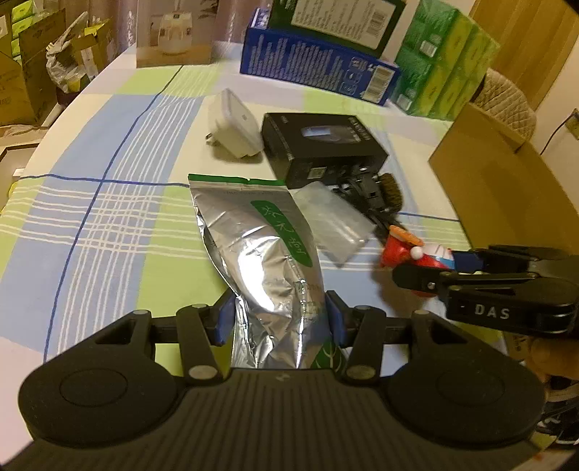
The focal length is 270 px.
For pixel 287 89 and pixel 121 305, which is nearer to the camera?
pixel 121 305

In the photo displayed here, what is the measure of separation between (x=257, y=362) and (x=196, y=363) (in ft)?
0.21

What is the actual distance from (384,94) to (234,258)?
45.6 centimetres

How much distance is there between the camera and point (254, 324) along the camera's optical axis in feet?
0.42

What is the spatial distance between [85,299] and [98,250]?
4.4 centimetres

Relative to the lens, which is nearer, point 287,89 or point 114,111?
point 114,111

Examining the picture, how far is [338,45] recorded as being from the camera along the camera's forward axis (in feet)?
1.19

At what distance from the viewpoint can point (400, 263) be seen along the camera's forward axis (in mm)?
195

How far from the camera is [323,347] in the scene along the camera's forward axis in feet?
0.40

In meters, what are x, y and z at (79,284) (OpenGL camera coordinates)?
(-0.159, -0.043, -0.165)

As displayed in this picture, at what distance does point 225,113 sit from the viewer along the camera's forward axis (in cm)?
23.2

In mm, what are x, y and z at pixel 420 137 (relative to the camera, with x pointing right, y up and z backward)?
(258, 172, -435)

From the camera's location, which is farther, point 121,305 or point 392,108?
point 392,108

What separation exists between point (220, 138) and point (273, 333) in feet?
0.64

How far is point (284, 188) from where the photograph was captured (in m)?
0.18

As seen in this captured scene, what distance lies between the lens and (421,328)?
0.259 feet

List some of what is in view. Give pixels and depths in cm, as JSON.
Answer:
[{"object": "silver foil pouch", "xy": [264, 254], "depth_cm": 14.1}, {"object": "checked tablecloth", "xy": [109, 225], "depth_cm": 20.1}, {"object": "red cat figurine", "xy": [409, 254], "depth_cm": 19.2}, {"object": "black box", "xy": [322, 145], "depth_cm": 25.9}]

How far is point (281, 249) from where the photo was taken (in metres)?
0.14
